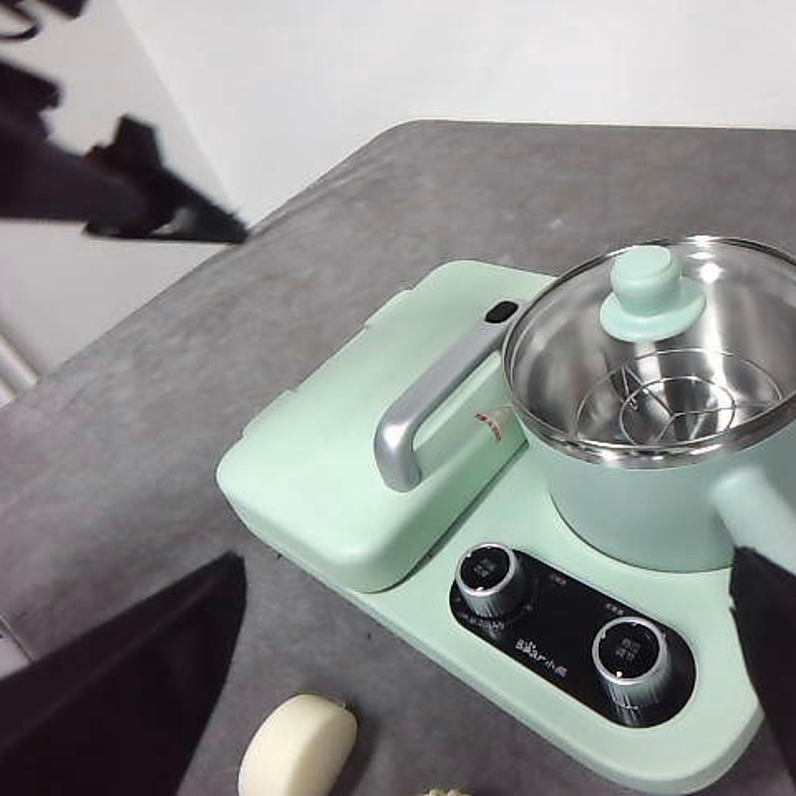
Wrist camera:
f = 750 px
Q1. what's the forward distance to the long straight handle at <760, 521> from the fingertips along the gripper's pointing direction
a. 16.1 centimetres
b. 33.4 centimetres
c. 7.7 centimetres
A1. a. 16.1 centimetres

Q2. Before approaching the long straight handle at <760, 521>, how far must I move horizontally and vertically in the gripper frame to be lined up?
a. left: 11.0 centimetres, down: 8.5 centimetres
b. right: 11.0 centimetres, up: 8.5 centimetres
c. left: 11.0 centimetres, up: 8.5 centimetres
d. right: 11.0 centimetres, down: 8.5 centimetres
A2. d. right: 11.0 centimetres, down: 8.5 centimetres

